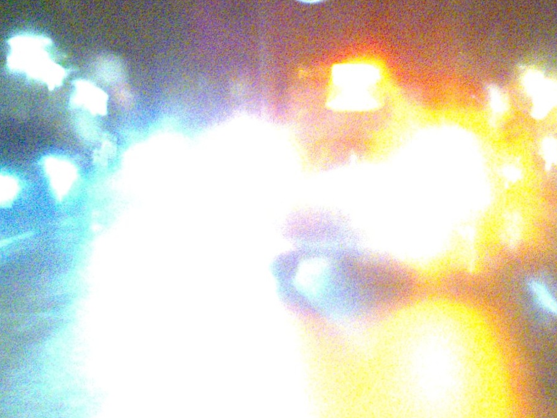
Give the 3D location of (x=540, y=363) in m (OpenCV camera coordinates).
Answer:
(1.63, 0.96, 13.19)

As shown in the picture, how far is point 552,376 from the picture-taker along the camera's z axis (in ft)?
41.3

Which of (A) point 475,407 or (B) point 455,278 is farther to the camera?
(B) point 455,278

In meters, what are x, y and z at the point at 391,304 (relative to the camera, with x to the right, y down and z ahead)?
(0.97, 0.81, 18.15)

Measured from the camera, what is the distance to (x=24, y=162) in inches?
1344

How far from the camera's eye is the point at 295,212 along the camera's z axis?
18531mm

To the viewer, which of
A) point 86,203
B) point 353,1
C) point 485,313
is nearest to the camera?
point 485,313

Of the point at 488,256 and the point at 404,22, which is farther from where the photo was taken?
the point at 404,22

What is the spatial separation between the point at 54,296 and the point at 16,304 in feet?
2.62

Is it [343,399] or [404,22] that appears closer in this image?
[343,399]

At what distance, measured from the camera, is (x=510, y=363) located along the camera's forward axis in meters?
13.3

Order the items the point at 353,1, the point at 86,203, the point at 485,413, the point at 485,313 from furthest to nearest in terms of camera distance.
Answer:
1. the point at 353,1
2. the point at 86,203
3. the point at 485,313
4. the point at 485,413

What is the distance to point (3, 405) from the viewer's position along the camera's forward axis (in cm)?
1126

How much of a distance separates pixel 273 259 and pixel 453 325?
2.96 metres

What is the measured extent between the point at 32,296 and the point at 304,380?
6.52 meters

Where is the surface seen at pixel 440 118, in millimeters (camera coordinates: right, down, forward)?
(1409, -779, 18308)

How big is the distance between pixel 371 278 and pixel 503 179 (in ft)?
4.73

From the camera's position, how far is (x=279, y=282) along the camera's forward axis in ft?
61.2

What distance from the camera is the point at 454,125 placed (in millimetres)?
18303

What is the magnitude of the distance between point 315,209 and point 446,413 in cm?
734

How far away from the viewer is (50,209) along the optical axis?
34.1 meters

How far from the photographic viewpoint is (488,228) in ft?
59.8

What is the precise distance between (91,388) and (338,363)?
1969 mm
